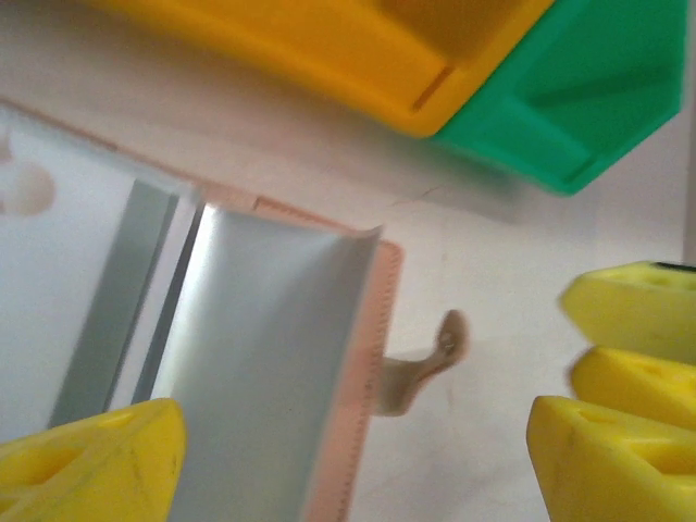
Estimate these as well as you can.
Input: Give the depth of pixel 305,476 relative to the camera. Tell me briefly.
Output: It's about 10.5 cm away.
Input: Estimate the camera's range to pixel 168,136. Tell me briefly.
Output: It's roughly 13.1 cm from the lens.
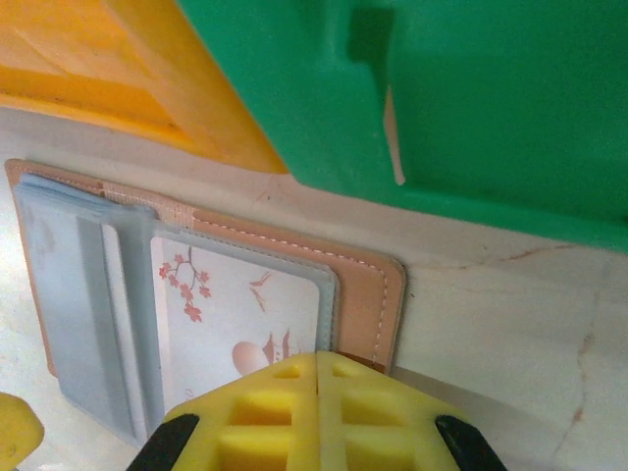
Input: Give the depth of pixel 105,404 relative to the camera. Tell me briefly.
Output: It's about 14.7 cm away.
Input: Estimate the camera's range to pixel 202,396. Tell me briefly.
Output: It's roughly 7.0 cm from the lens.
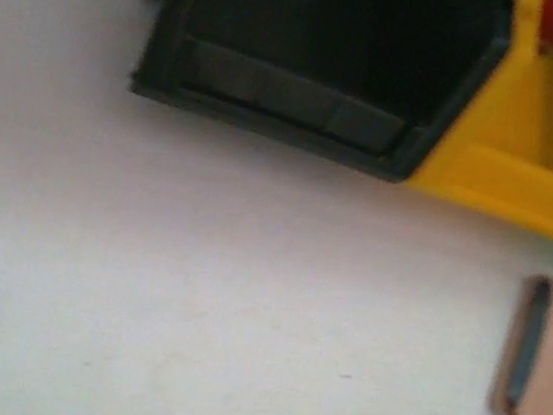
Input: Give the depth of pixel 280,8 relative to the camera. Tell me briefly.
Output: It's about 26.8 cm away.
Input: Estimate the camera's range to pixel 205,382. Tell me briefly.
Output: It's roughly 22.6 cm from the lens.
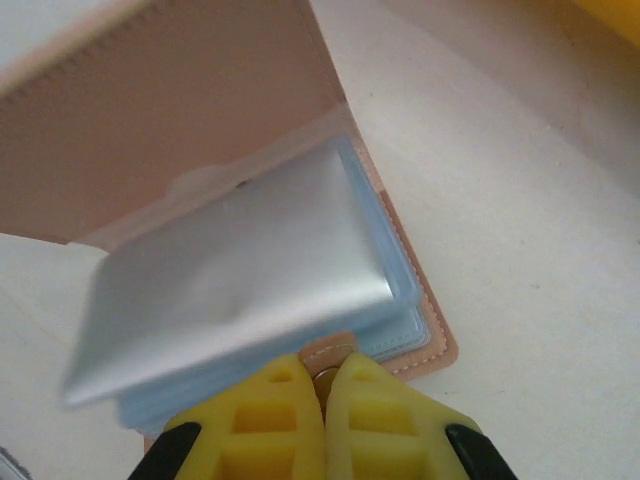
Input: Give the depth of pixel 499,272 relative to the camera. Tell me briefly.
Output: It's about 12.7 cm away.
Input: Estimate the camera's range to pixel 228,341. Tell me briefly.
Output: It's roughly 9.2 cm from the lens.
